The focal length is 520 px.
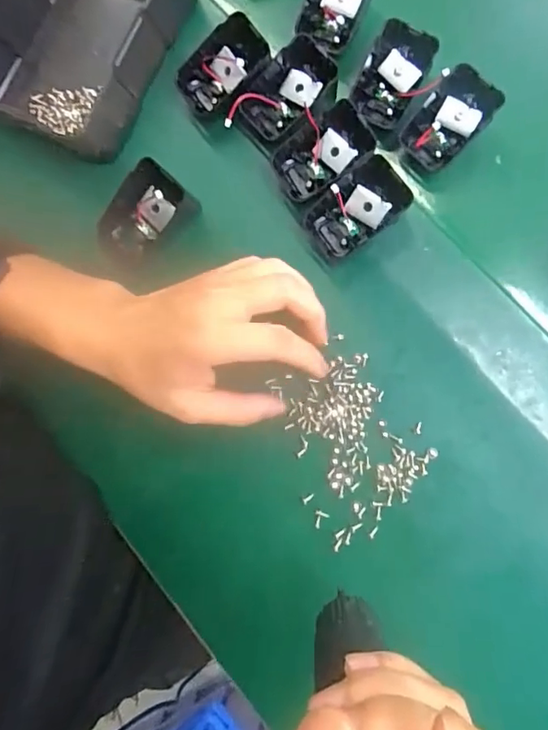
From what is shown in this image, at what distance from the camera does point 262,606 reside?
14.15 inches

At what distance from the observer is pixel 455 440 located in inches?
13.01

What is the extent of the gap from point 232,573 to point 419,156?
1.030 feet

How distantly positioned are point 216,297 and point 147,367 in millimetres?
54

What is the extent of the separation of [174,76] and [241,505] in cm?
31.0

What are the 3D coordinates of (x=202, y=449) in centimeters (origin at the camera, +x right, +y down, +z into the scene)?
(-4.3, 5.3, 36.4)

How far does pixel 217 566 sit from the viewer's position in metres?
0.37

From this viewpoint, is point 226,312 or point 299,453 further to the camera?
point 299,453

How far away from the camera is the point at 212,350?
0.29 m

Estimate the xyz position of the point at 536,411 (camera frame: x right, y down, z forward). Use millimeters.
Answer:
(177, 30, 327)

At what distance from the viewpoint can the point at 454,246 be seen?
0.34 meters

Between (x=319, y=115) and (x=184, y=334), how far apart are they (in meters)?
0.18

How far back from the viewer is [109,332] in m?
0.31

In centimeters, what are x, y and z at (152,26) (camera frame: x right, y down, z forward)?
(-8.4, -24.3, 36.0)

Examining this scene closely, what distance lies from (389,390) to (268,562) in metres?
0.14

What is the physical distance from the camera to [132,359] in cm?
30.5

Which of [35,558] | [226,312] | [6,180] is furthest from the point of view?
[6,180]

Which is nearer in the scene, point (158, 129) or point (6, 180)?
point (158, 129)

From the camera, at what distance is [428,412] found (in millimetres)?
336

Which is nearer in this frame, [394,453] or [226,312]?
[226,312]

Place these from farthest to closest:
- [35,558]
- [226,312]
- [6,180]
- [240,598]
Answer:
[6,180] → [240,598] → [35,558] → [226,312]

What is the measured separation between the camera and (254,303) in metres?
0.30

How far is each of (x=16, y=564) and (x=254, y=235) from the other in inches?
9.55
